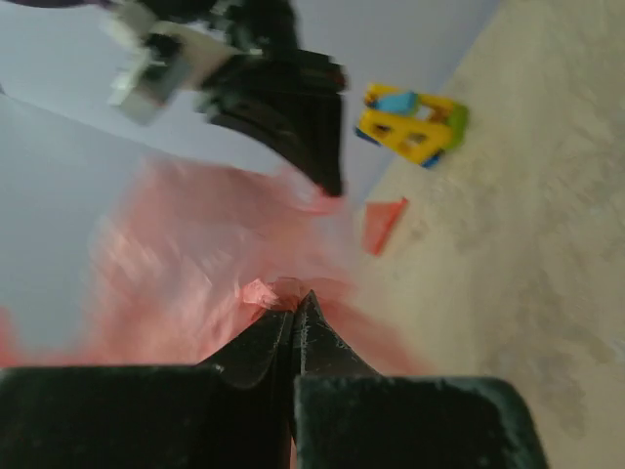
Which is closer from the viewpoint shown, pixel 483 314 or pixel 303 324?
pixel 303 324

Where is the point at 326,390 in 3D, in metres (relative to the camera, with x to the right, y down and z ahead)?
(0.001, 0.013, 0.033)

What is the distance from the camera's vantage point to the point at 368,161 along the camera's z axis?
0.90 meters

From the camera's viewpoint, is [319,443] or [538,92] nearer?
[319,443]

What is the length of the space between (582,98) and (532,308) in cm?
21.1

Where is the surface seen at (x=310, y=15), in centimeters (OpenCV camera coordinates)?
(-1.6, -39.6, 67.3)

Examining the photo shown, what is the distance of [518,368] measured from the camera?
330 mm

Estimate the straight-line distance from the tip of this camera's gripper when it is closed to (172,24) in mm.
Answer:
184

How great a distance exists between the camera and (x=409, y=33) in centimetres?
66.2

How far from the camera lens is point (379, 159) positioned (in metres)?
0.88

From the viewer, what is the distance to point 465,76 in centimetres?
66.1

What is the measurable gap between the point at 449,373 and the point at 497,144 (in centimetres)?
29.2

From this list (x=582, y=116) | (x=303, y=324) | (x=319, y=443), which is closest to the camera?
(x=319, y=443)

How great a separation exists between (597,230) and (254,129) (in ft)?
0.92

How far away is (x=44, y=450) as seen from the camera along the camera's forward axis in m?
0.03

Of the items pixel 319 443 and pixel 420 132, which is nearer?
pixel 319 443

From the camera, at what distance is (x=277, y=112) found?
266 millimetres

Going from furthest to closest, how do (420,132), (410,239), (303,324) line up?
1. (410,239)
2. (420,132)
3. (303,324)

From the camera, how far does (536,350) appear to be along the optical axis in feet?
1.04

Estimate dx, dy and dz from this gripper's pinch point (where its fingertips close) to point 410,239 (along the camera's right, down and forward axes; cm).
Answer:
(16.7, -2.1, 51.0)

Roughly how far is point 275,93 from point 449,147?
38.5 centimetres

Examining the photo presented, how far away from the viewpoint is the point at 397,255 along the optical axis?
0.69 metres

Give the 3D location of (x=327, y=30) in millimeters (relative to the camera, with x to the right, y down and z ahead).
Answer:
(16, -376, 687)

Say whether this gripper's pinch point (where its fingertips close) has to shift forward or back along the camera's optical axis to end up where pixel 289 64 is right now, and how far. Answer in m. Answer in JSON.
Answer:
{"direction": "forward", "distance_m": 0.114}

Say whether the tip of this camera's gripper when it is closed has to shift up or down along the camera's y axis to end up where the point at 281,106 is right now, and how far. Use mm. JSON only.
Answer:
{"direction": "up", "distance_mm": 118}

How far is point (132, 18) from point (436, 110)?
459 mm

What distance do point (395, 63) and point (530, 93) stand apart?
1.037 feet
